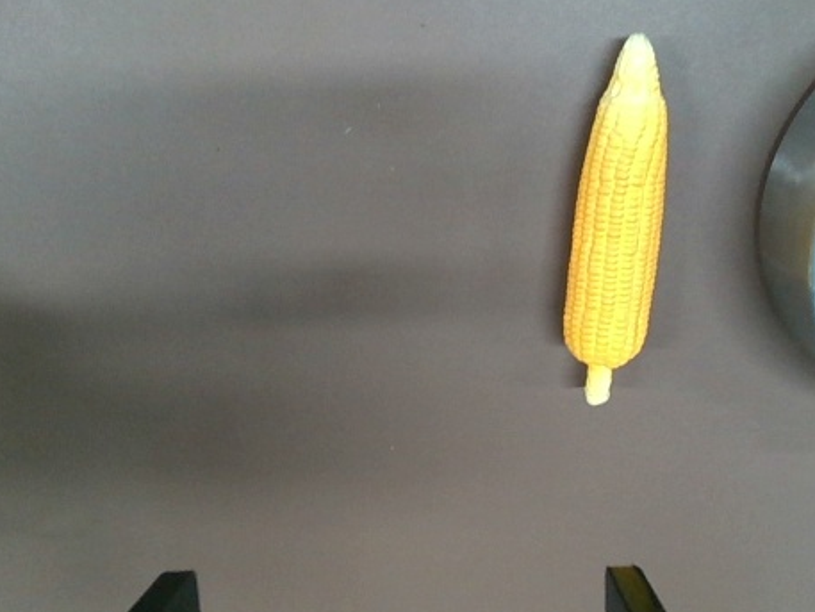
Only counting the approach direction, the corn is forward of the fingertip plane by 21.7 cm.
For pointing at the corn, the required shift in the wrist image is up.
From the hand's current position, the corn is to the right.
